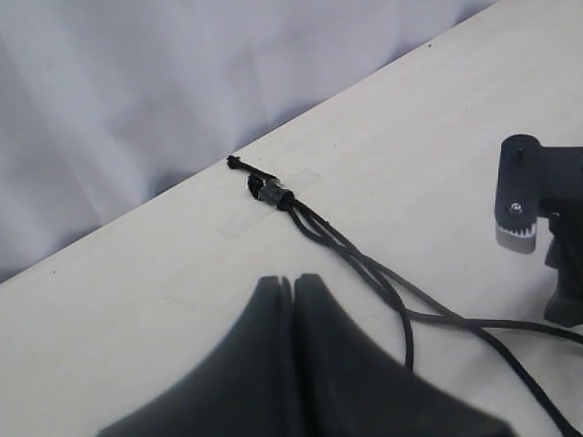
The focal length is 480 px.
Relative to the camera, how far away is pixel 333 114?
690 millimetres

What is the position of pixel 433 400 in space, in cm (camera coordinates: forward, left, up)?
(6.4, -1.9, -2.4)

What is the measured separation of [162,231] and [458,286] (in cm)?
33.0

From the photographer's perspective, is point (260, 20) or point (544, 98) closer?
point (260, 20)

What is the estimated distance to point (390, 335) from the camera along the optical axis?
0.430 metres

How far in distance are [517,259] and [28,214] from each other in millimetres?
507

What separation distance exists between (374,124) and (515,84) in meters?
0.204

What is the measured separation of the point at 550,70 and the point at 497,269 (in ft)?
1.235

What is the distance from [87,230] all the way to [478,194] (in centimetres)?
45.6

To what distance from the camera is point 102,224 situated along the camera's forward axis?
59.5cm

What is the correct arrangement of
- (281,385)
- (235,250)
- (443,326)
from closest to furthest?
(281,385) → (443,326) → (235,250)

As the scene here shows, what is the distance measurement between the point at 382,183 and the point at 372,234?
0.268ft

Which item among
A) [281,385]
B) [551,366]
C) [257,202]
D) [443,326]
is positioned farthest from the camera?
[257,202]

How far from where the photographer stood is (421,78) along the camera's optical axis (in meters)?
0.720

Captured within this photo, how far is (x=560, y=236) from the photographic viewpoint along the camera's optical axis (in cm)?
31.9

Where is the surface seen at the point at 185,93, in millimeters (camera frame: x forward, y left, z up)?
(576, 127, 150)

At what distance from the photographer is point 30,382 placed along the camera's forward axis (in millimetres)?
454

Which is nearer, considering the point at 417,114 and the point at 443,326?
the point at 443,326

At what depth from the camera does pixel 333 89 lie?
0.727 m

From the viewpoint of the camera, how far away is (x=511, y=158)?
32.1cm

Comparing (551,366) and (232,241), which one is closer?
(551,366)

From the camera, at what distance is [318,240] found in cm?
52.0

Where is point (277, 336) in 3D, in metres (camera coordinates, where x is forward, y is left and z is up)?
(0.087, 0.003, -0.021)
